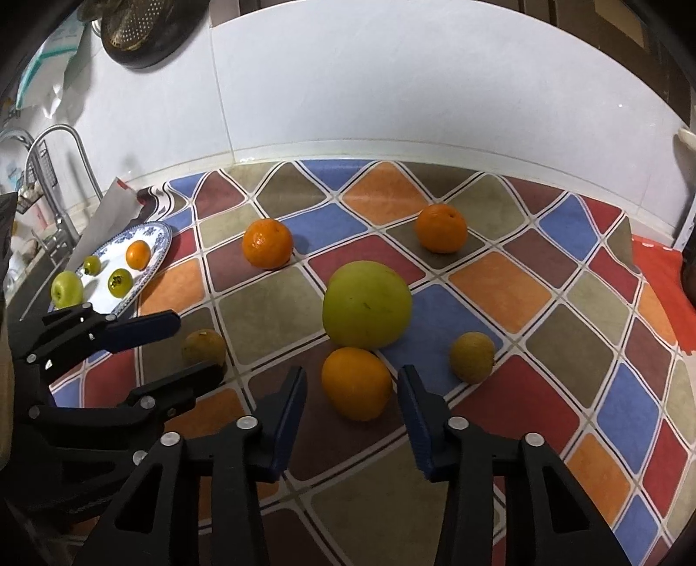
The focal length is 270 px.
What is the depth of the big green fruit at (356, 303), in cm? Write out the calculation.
Physical span ~ 4.5 cm
Opposite edges: (324, 299), (411, 310)
Span in the image = sqrt((411 - 324)**2 + (310 - 299)**2) = 88 px
Depth = focal length * physical span / span in the image = 270 * 4.5 / 88 = 13.8 cm
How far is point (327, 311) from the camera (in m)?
0.14
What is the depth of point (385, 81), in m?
0.21
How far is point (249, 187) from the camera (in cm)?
29.6
